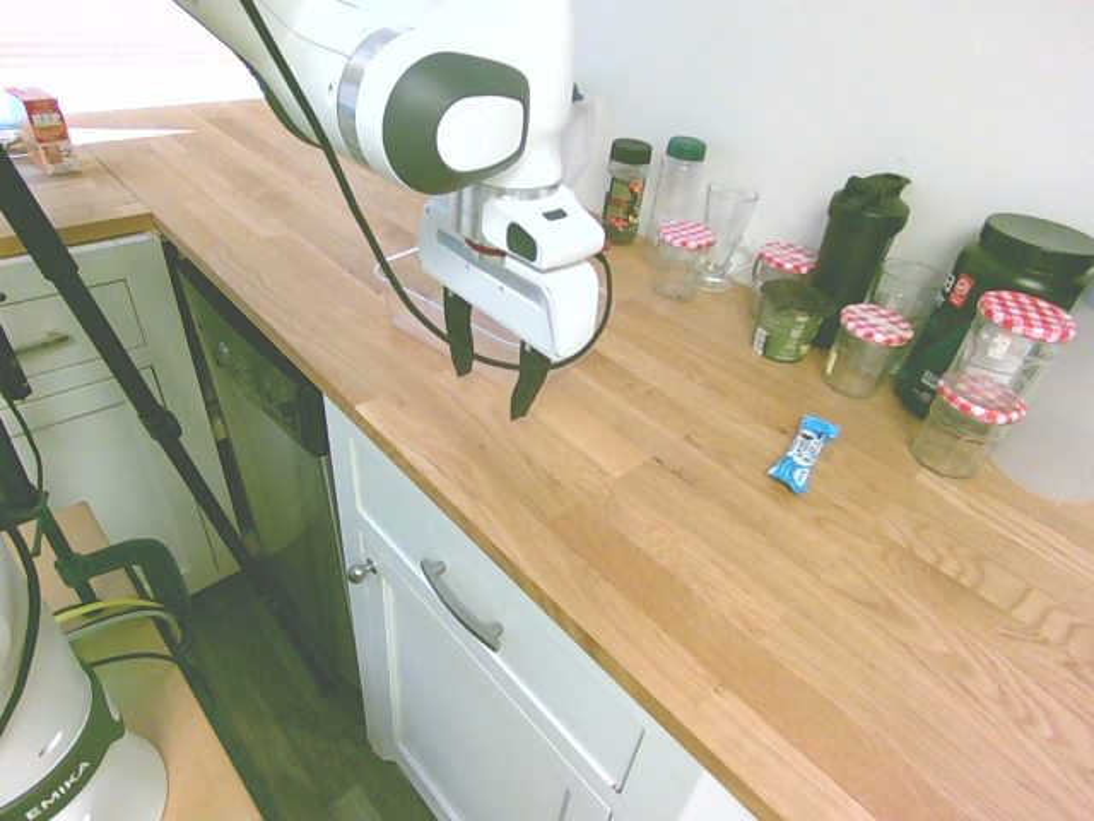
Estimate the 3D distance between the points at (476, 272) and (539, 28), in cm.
20.0
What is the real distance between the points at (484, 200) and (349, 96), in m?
0.123
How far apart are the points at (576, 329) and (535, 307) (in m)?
0.038
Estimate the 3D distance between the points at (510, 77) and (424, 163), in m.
0.078
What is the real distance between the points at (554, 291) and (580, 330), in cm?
4.5
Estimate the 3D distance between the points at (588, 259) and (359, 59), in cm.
21.2
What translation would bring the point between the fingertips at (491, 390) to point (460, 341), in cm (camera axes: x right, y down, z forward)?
-2.9, -4.8, -0.8
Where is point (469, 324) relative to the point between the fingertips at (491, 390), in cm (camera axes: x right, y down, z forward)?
-2.0, -6.4, -1.2
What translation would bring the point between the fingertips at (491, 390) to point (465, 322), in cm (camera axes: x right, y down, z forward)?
-2.3, -6.5, -1.6
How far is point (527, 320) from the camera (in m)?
0.546
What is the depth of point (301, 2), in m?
0.424
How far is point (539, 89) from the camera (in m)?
0.454
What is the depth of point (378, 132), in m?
0.400
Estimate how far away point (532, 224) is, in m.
0.491
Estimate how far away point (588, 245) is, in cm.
50.5
